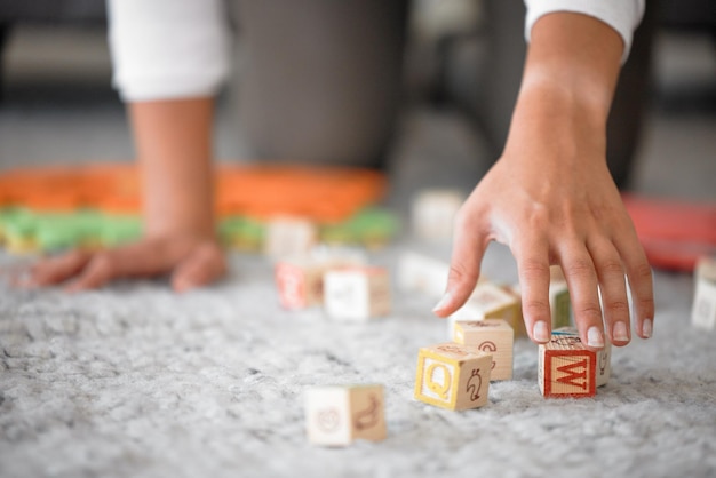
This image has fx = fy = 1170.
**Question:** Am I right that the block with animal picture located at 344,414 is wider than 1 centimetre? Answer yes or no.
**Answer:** Yes

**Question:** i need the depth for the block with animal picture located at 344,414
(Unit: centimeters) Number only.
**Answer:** 62.1

